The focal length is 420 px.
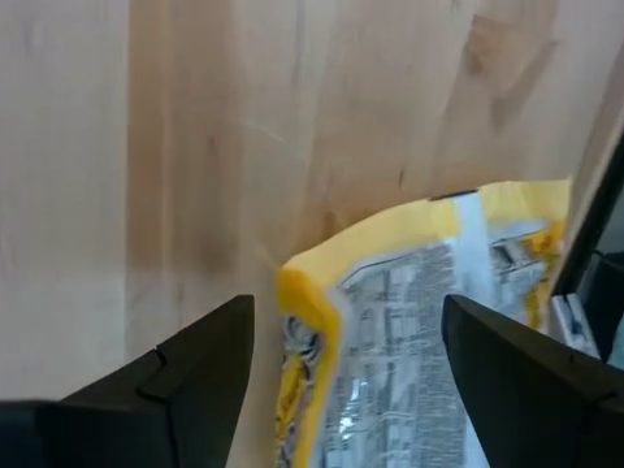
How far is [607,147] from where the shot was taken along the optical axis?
0.563 feet

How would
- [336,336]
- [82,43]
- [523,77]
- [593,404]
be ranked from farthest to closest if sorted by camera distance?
[523,77]
[336,336]
[82,43]
[593,404]

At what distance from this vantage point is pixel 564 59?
141mm

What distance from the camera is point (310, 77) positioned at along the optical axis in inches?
4.15

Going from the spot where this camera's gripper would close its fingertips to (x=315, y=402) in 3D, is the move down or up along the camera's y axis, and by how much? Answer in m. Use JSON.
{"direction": "down", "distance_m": 0.024}

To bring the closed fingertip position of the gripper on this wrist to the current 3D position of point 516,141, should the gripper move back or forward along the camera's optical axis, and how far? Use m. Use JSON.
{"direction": "forward", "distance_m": 0.037}

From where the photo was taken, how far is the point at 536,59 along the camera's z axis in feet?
0.443

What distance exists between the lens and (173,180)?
101 millimetres

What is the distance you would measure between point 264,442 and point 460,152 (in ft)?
0.406

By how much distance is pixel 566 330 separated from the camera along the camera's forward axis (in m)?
0.198

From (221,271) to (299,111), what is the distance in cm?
4.8

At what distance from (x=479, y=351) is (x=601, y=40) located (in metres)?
0.126

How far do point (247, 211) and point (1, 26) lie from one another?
62mm

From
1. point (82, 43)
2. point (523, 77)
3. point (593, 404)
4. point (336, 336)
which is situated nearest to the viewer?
point (593, 404)

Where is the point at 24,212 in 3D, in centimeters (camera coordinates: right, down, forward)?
(-6.2, -0.5, 9.0)

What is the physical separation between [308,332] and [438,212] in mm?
49

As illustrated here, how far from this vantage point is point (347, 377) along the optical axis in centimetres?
11.2

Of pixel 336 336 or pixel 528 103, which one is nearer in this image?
pixel 336 336

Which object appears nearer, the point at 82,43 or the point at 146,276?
the point at 82,43

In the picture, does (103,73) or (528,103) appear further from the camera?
(528,103)

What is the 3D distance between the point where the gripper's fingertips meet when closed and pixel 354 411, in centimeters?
2.9

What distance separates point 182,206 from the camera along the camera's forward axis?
0.105m

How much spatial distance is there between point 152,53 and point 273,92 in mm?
28

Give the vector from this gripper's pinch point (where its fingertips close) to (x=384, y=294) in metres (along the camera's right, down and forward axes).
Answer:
(0.009, -0.004, 0.004)

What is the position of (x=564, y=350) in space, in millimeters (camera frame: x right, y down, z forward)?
(45, 21, 74)

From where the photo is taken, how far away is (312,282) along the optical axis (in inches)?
4.18

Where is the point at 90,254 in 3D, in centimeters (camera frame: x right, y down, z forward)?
(-5.3, 0.5, 10.0)
